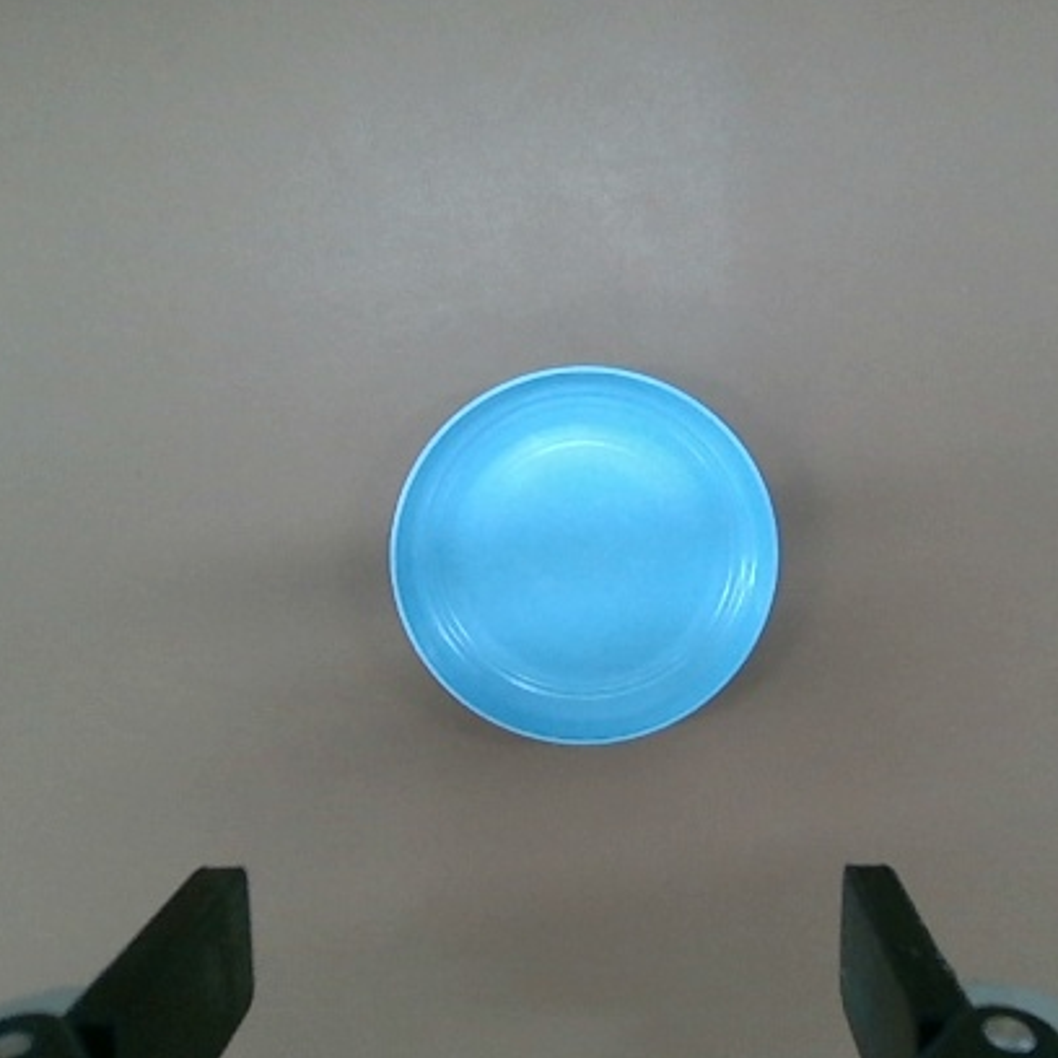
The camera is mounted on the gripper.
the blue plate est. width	19.7 centimetres.
